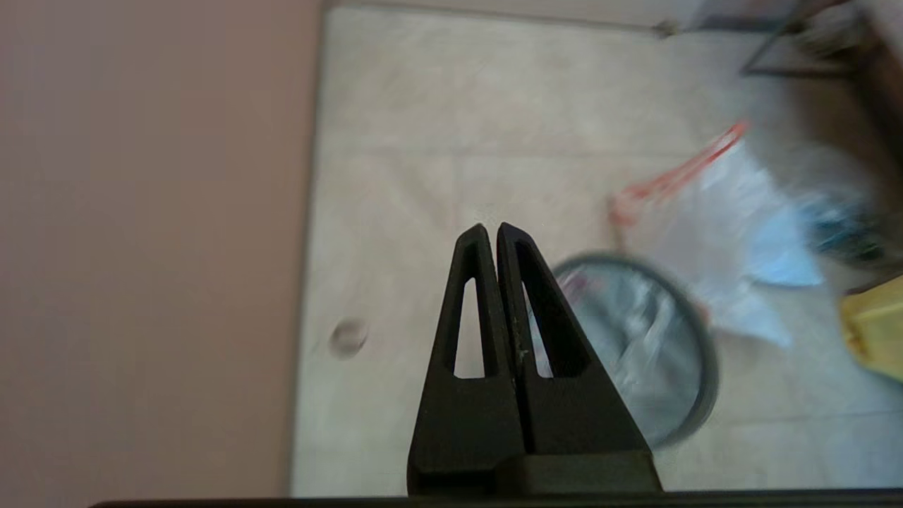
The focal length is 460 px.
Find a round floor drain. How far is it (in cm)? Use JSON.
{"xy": [349, 334], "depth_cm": 81.8}
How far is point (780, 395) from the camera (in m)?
0.854
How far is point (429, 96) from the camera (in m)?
1.128
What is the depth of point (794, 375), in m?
0.876
